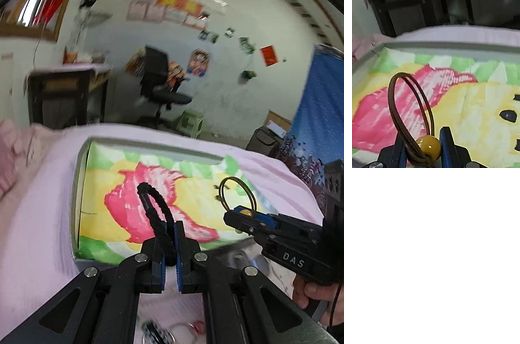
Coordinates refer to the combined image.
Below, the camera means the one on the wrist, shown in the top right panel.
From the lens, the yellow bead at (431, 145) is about 10cm away.
